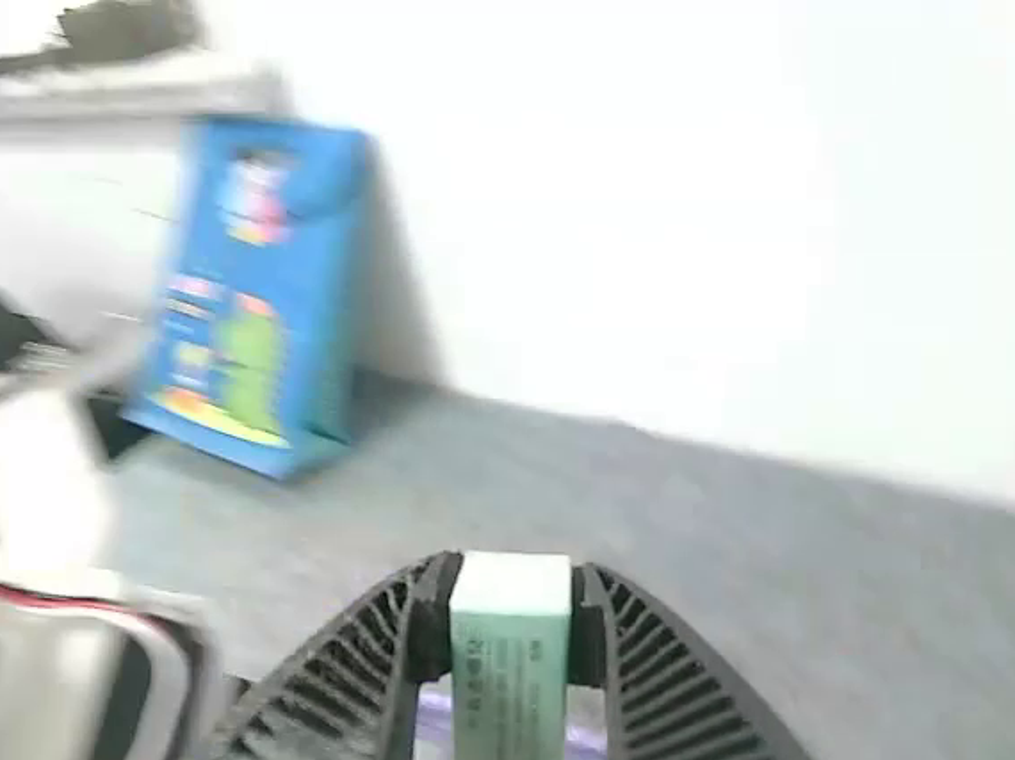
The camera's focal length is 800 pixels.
less depth (the green box at pixel (504, 714) vs the blue box at pixel (257, 294)): green box
length estimate for the blue box at pixel (257, 294) (mm): 276
